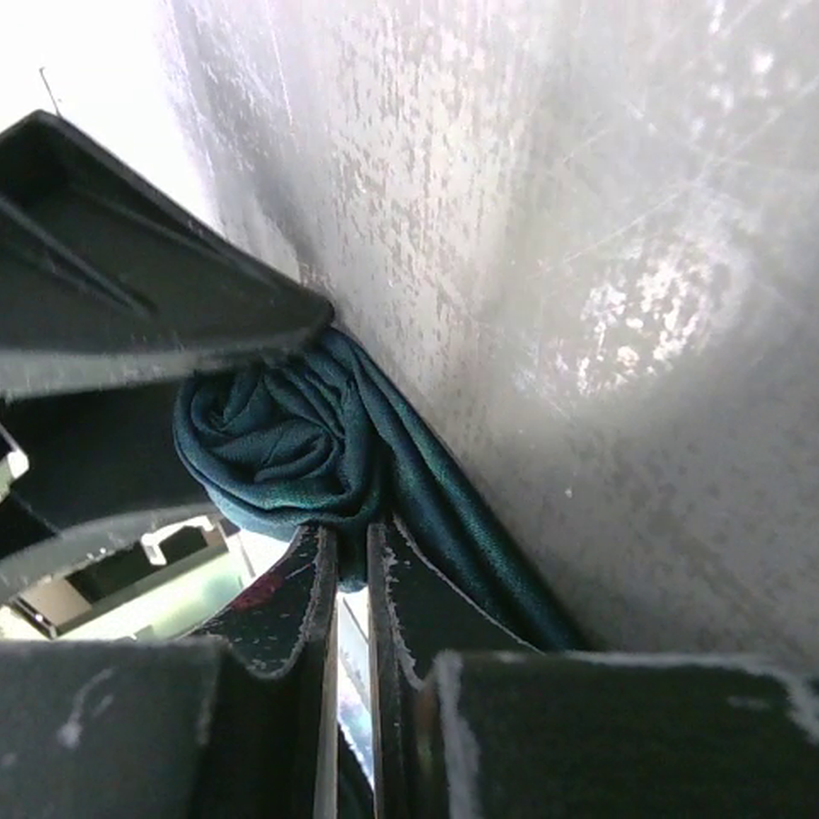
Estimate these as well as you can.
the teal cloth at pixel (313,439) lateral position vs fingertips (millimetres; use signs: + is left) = 9
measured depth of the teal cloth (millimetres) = 134
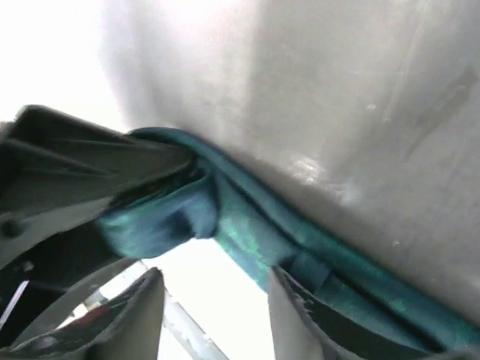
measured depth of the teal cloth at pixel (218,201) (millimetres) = 166
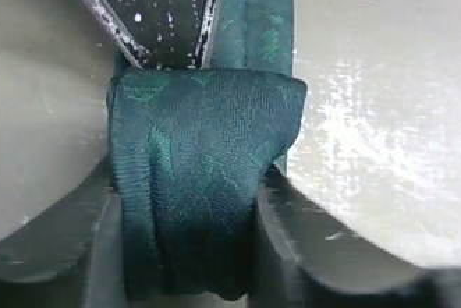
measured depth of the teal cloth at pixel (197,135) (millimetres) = 115
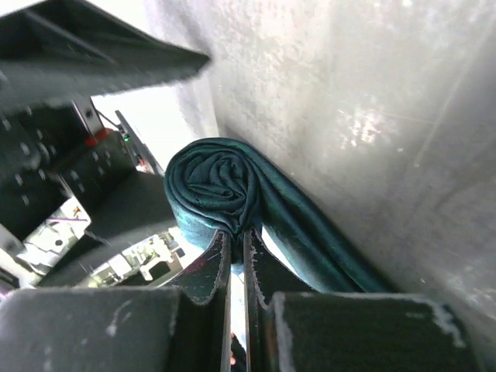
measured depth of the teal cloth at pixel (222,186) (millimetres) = 141
